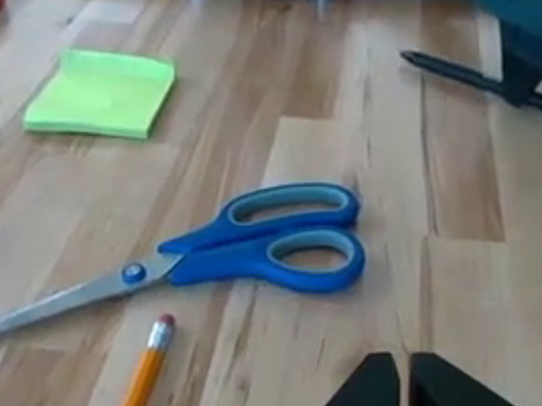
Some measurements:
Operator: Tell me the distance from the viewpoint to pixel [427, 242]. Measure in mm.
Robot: 330 millimeters.
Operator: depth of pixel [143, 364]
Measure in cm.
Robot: 27.3 centimeters.
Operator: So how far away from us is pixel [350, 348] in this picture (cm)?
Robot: 28.0 centimeters.
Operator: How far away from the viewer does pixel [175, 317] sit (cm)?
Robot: 30.0 centimeters.
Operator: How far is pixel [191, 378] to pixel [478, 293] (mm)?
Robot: 137 millimeters.
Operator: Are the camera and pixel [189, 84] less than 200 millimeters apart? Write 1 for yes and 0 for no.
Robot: 0
